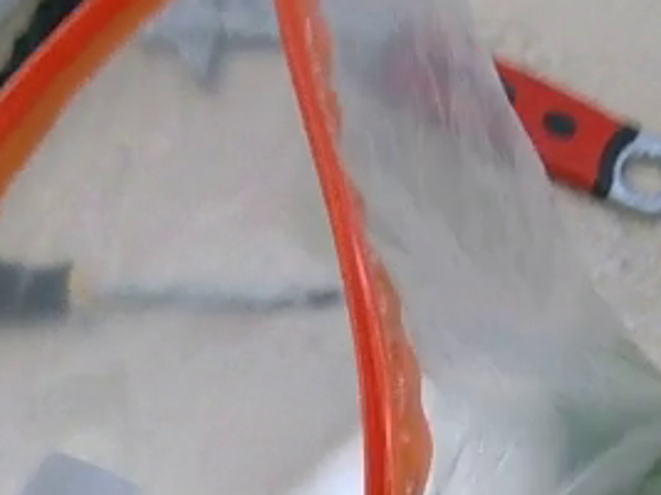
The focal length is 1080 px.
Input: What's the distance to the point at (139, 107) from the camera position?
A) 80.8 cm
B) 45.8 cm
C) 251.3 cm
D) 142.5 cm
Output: B)
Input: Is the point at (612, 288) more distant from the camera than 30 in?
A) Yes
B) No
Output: B)
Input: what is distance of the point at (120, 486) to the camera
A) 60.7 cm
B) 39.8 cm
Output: B)
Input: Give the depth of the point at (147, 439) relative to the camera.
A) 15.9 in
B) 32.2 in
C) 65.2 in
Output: A)
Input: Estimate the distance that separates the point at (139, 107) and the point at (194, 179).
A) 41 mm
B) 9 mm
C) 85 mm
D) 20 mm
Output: A)
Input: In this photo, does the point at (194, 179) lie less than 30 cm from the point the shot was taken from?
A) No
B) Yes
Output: A)
